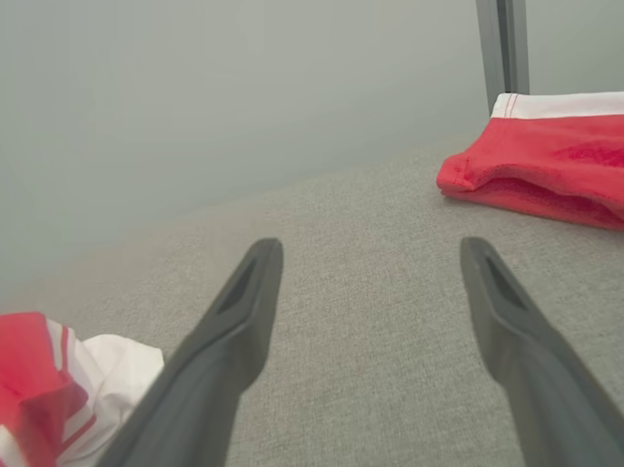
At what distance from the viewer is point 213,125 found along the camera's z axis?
666mm

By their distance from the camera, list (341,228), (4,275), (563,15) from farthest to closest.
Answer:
(4,275), (563,15), (341,228)

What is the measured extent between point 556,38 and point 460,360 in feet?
1.99

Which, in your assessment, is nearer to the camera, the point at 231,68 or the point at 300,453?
the point at 300,453

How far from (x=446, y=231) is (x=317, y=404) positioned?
0.12 meters

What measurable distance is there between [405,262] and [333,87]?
447 millimetres

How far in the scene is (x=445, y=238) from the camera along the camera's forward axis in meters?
0.25

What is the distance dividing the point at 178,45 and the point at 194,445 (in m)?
0.63

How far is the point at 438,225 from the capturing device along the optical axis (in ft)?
0.87

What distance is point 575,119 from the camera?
29.8 centimetres

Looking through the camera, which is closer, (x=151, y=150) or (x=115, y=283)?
(x=115, y=283)

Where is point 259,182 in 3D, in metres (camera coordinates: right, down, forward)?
(-0.079, -0.078, 0.712)

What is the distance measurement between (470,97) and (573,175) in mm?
479

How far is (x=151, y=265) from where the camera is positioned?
0.36 meters

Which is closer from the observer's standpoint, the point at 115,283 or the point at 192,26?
the point at 115,283

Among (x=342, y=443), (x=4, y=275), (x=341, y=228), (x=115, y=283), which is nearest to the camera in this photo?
(x=342, y=443)

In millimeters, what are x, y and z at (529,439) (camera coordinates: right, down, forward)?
(33, 31, 64)

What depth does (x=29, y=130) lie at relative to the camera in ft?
2.20

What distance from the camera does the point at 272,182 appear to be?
71.3cm

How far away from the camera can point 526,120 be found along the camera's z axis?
327 millimetres

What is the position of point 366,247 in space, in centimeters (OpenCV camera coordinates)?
(3.4, 0.9, 27.3)

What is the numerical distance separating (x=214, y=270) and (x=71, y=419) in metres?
0.13

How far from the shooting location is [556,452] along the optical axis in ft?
0.18
